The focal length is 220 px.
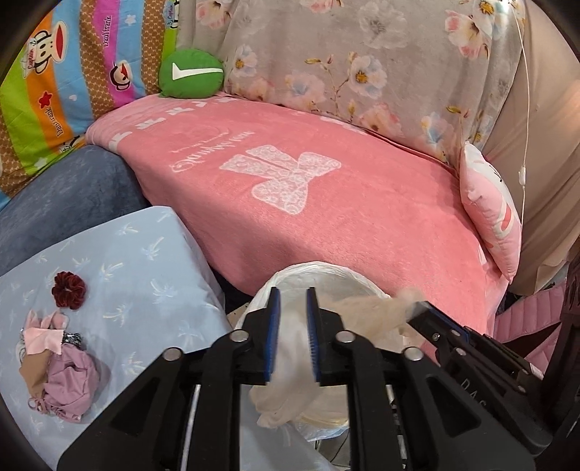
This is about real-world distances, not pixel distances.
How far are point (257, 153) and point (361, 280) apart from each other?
0.39m

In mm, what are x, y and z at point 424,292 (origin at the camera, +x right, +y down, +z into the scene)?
(221, 94, 328)

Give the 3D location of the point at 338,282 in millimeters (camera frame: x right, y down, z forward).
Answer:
(73, 76, 367)

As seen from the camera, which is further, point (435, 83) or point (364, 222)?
point (435, 83)

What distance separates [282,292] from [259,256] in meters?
0.09

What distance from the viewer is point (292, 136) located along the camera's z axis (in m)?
0.63

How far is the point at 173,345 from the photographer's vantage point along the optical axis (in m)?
0.24

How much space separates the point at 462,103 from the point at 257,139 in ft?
2.44

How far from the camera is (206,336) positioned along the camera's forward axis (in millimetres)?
258

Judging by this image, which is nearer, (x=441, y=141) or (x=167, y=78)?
(x=441, y=141)

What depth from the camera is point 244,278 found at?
0.47 meters

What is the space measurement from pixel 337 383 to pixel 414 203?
540 mm

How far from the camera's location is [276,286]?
322 mm

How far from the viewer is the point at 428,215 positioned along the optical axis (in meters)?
0.48

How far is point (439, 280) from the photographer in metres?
0.35

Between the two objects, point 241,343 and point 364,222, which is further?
point 364,222

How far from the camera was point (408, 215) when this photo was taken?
462 mm
